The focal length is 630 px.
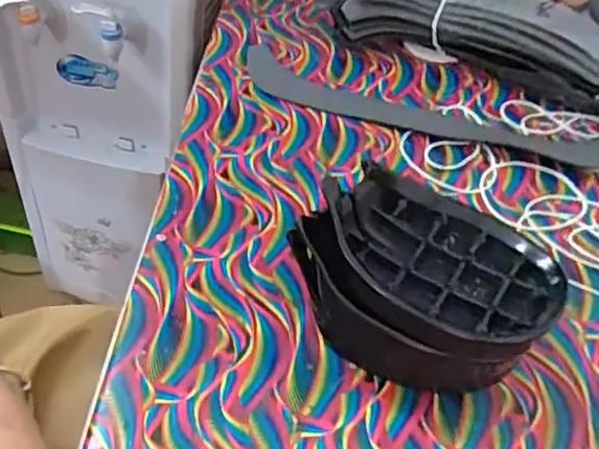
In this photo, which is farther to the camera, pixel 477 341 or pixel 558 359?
pixel 558 359

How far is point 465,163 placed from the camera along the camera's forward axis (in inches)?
20.46

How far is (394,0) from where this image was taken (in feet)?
1.888

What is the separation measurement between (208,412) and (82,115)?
0.611 metres

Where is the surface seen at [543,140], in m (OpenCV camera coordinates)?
(0.192, -0.069, 0.555)

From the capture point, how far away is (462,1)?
0.582 meters

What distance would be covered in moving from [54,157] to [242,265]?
0.556 meters

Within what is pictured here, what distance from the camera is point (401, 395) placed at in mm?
378

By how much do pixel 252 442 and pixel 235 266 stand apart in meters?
0.117

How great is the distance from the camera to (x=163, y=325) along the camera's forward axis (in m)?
0.379

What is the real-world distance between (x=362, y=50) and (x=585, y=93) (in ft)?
0.606

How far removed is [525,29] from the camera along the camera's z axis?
555 millimetres

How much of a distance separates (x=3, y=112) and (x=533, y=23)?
664mm

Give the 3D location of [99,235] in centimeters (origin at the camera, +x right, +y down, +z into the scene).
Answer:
(-32.3, 1.8, 98.0)

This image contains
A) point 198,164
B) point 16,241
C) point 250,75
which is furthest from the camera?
point 16,241

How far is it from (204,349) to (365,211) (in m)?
0.123

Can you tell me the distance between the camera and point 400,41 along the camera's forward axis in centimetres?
60.4

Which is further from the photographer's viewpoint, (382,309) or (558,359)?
(558,359)

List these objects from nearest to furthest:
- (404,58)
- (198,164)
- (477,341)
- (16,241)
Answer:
1. (477,341)
2. (198,164)
3. (404,58)
4. (16,241)

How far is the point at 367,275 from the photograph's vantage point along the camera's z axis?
337mm

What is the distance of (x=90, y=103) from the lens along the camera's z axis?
821 millimetres

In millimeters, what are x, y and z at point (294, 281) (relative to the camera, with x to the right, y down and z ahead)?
(-5, 37, 415)

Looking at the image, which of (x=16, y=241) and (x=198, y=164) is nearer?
(x=198, y=164)
